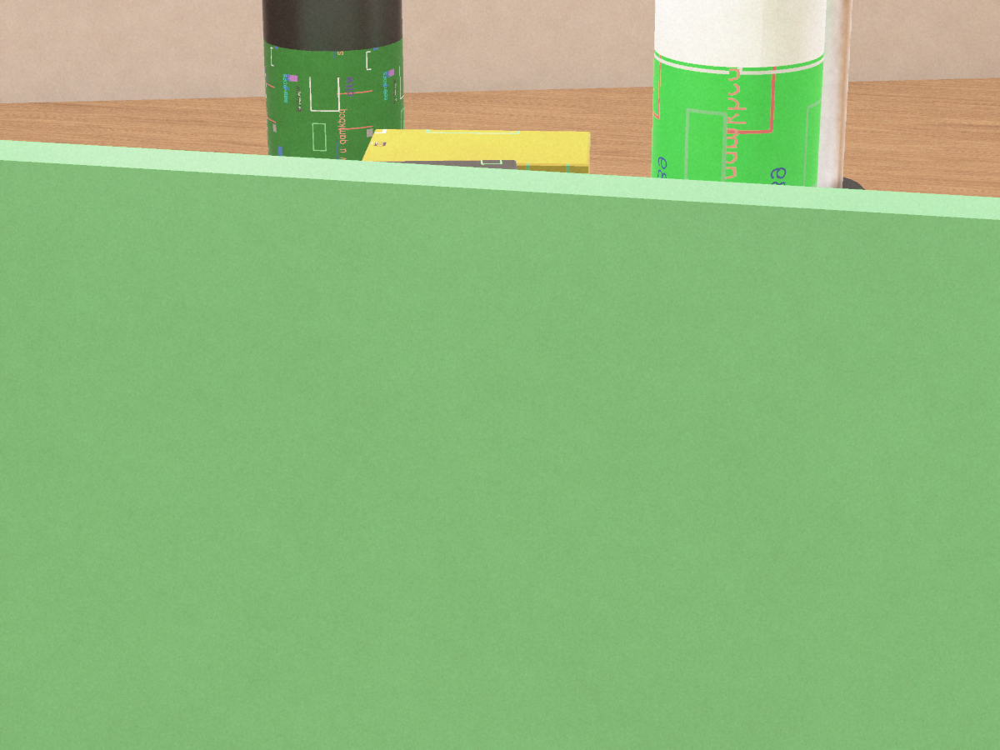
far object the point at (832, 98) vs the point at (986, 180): The point at (986, 180)
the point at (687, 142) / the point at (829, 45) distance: 0.20 metres
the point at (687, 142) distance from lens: 1.12 metres
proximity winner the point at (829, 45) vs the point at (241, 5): The point at (829, 45)
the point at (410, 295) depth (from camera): 0.57 metres
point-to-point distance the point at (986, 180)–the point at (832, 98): 2.72 metres
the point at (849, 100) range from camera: 4.50 metres
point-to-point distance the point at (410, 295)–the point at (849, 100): 4.04 metres
